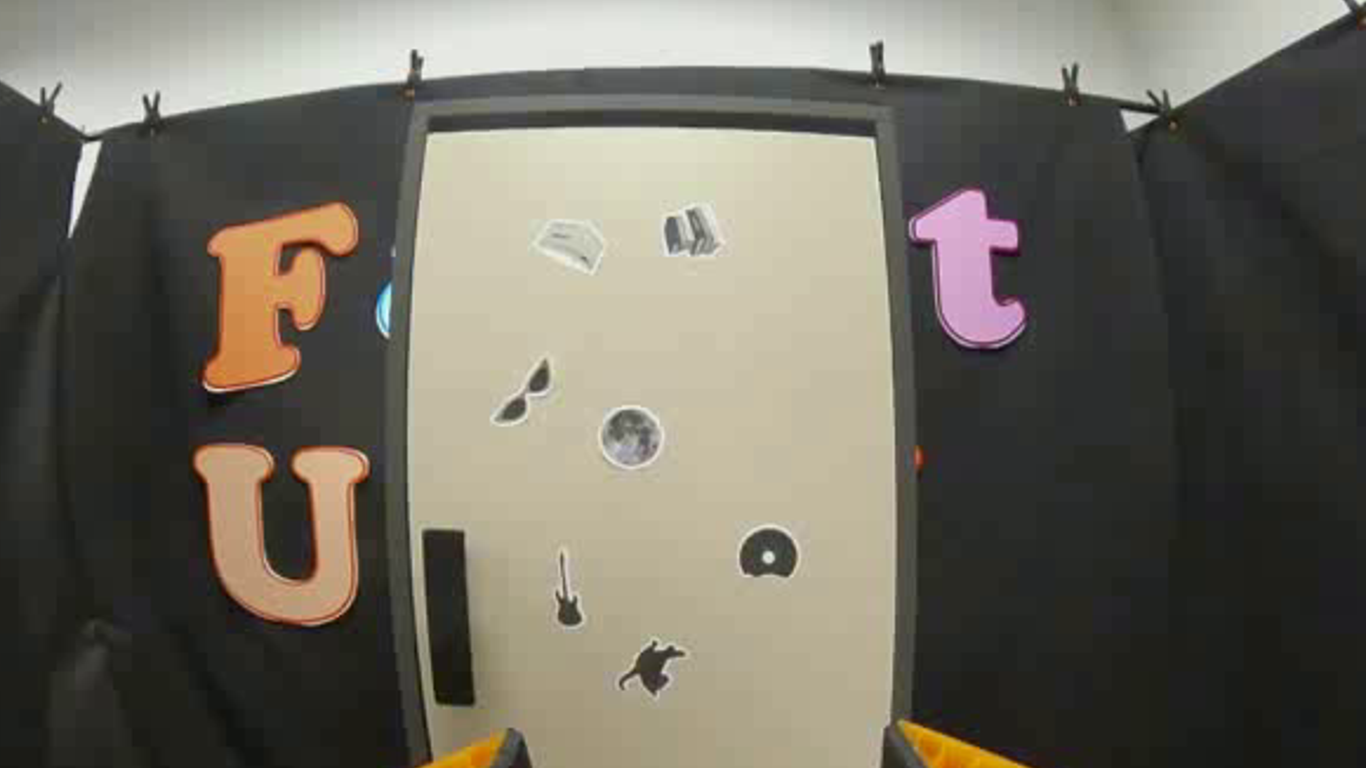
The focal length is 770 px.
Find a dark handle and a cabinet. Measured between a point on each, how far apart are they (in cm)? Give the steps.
Dark handle: pixel (448, 613), depth ≈ 48.9 cm
Cabinet: pixel (653, 533), depth ≈ 51.9 cm
Difference across the image ≈ 15.2 cm
Depth difference = 51.9 − 48.9 = 3.0 cm
Total distance = √(difference across the image² + depth difference²) = √(15.2² + 3.0²) = 15.5 cm
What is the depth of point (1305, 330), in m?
0.82
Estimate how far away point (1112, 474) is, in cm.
105.5
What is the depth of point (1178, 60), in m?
1.39
